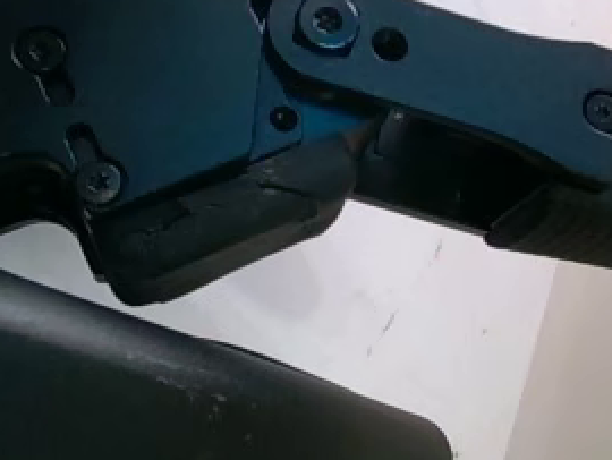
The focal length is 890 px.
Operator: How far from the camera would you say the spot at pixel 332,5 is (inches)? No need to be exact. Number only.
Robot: 3
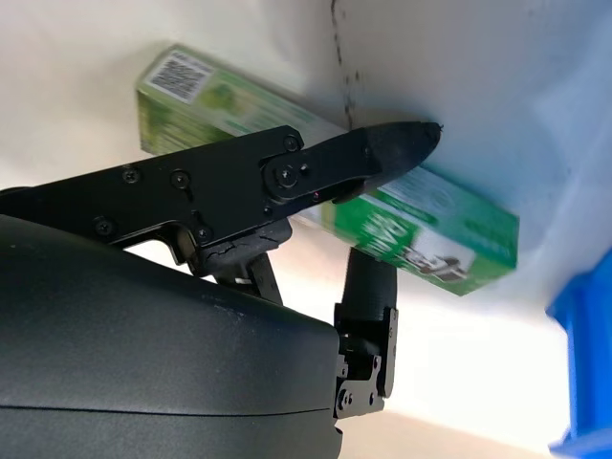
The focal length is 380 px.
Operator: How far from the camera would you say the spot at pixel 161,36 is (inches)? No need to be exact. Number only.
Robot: 5
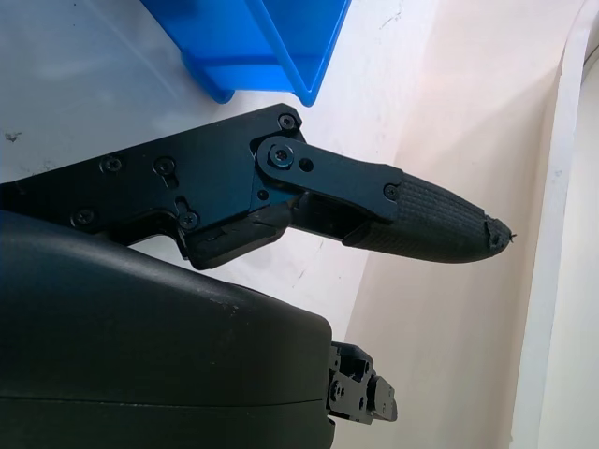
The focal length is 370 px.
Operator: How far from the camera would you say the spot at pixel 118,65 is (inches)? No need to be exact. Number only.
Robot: 7
